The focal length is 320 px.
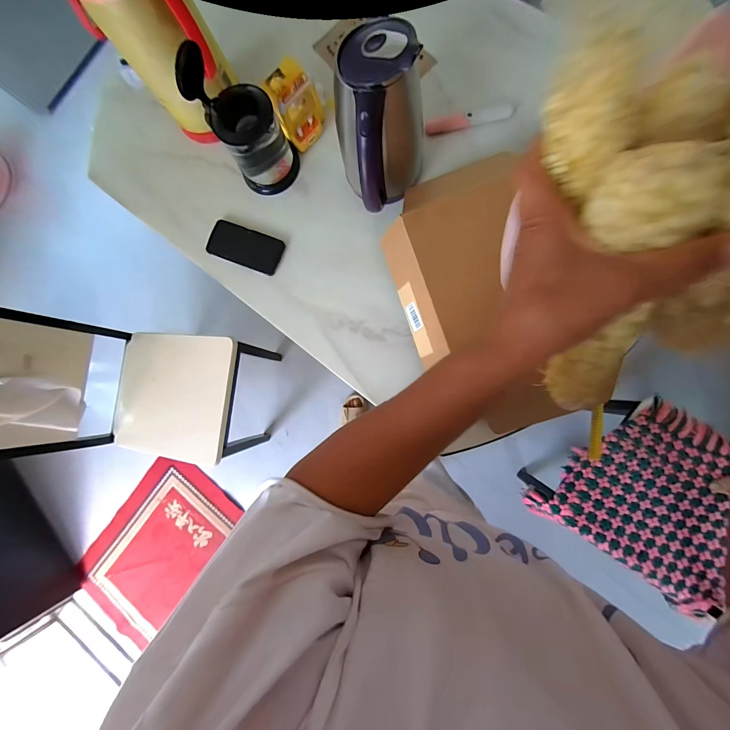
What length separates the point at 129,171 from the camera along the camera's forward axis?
0.745 m

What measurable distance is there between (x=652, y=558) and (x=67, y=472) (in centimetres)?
212.3

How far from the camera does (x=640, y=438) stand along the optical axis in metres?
0.856

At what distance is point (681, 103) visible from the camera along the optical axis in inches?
7.11

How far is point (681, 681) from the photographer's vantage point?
218 mm

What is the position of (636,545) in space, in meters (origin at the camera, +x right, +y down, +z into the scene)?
(0.715, 0.475, 0.847)

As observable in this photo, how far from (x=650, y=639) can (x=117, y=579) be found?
1.994m

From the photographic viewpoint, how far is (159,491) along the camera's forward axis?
1.469 m

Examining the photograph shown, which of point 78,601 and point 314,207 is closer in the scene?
point 314,207

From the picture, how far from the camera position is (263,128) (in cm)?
58.5

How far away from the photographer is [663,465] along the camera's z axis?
2.811ft

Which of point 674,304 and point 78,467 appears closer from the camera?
point 674,304

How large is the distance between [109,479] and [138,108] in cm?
156.7

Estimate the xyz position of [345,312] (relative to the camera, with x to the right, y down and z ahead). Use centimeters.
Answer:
(-4.1, -11.0, 67.0)

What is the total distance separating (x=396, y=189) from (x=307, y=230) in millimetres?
198

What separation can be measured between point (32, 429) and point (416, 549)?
106.7cm

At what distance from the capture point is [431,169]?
681 millimetres

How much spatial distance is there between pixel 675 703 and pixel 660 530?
2.889 feet

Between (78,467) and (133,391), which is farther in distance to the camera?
(78,467)

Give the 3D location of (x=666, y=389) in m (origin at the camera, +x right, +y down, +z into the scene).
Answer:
(1.154, 0.092, 1.232)

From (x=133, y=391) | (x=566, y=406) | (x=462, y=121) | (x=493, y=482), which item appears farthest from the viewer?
(x=493, y=482)

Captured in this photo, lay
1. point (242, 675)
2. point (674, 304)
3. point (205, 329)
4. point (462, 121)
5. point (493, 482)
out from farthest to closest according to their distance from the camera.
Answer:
point (205, 329) → point (493, 482) → point (462, 121) → point (674, 304) → point (242, 675)

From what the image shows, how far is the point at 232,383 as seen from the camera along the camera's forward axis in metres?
1.054
